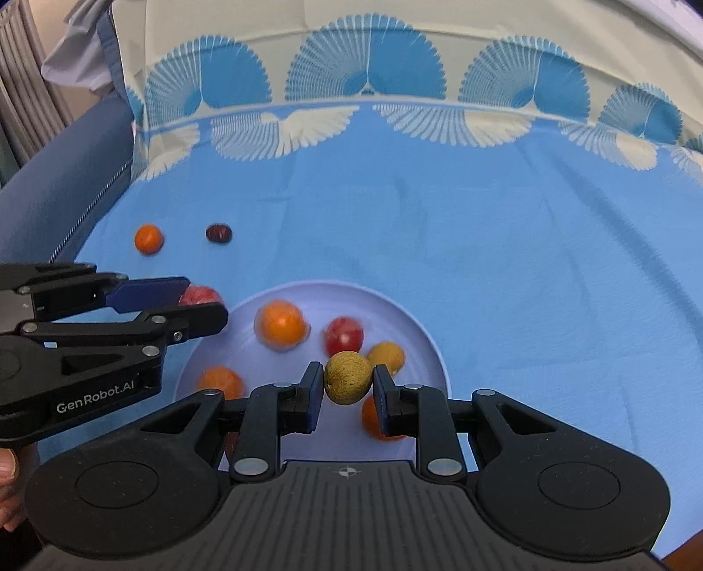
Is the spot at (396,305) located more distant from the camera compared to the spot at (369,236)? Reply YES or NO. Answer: NO
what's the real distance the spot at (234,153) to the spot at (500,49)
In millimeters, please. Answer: Close to 484 millimeters.
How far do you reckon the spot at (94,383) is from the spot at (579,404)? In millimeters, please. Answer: Around 283 millimeters, point to point.
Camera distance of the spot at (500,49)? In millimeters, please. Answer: That's 395 millimeters.
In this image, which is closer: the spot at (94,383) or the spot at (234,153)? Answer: The spot at (94,383) sits closer.
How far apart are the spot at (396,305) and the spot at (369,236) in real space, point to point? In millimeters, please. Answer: Somewhere around 109 millimeters.
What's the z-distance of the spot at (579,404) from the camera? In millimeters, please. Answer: About 192 millimeters.
